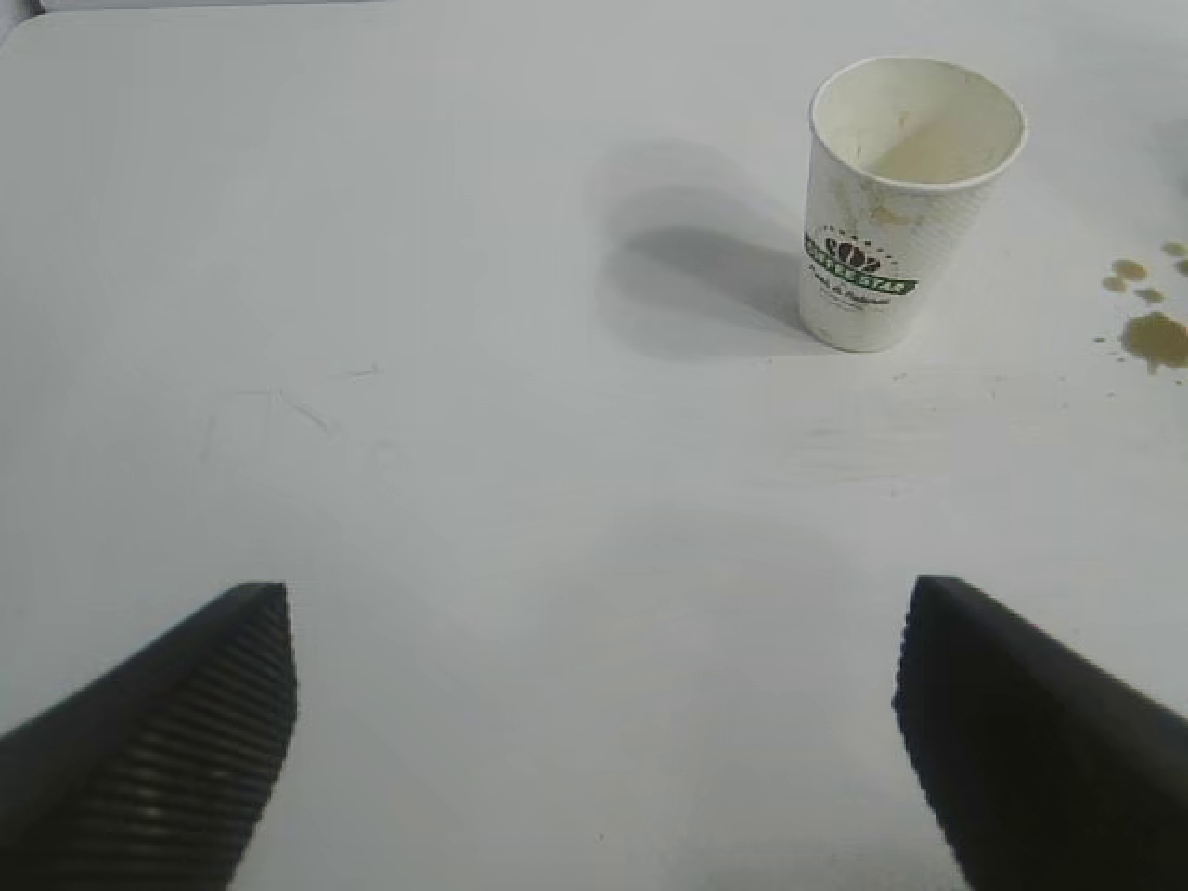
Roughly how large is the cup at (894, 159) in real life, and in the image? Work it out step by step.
True size ≈ 12.6 cm
Edge pixels: (800, 311), (953, 65)
Size in pixels = √((953 − 800)² + (311 − 65)²) = 290 px
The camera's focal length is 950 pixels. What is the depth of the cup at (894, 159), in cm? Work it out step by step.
Depth = focal length × true size ÷ size in pixels = 950 × 12.6 ÷ 290 = 41.3 cm
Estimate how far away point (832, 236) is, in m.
0.41
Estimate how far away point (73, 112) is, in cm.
57.9
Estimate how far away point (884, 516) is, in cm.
40.9
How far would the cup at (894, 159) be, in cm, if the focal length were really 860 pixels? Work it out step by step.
Depth = focal length × true size ÷ size in pixels = 860 × 12.6 ÷ 290 = 37.4 cm
